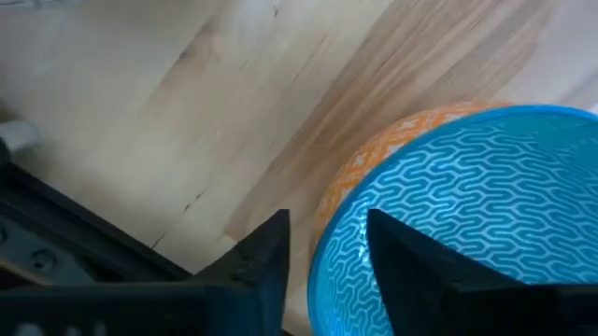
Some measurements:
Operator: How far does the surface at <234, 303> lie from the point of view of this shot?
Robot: Its depth is about 0.044 m.
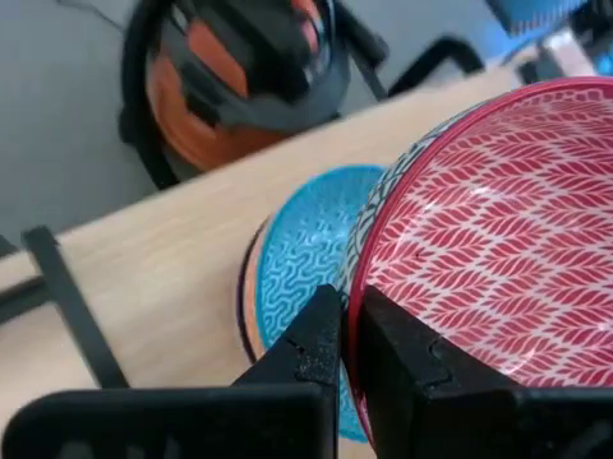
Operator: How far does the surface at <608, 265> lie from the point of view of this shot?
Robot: Its depth is about 0.147 m.
